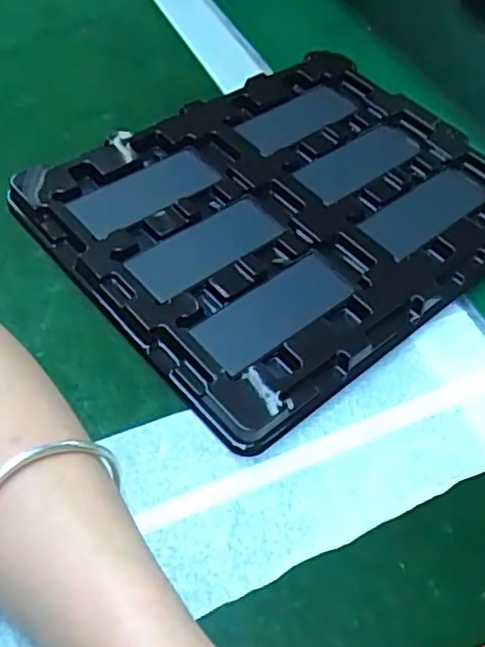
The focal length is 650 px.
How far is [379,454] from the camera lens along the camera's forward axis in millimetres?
316

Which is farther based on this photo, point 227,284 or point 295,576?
point 227,284

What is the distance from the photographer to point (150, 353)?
1.086 feet

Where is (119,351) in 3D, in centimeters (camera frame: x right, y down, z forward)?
(-6.3, 1.4, 33.4)

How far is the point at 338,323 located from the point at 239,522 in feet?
0.386

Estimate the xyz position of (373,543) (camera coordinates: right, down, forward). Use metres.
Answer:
(0.059, 0.098, 0.287)

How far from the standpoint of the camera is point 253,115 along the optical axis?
0.449m

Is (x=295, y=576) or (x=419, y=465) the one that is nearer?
(x=295, y=576)

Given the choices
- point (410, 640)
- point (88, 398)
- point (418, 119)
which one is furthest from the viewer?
point (418, 119)

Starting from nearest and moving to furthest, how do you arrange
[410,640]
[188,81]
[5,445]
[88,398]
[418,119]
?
1. [5,445]
2. [410,640]
3. [88,398]
4. [418,119]
5. [188,81]

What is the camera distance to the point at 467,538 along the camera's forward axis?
292 mm

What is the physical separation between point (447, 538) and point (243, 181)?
242 mm

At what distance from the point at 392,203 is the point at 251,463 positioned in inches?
7.80

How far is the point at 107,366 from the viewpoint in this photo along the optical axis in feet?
1.088

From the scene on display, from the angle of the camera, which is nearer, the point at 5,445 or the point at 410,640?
the point at 5,445

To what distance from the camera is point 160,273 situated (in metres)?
0.353

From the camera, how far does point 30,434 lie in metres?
0.240

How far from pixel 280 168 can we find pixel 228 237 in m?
0.074

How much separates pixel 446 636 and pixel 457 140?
0.322m

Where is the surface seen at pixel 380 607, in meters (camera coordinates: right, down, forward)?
(0.058, 0.119, 0.271)

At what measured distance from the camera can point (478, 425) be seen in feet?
1.080

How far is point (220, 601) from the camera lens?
10.57 inches

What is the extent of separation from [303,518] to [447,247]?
0.186 metres
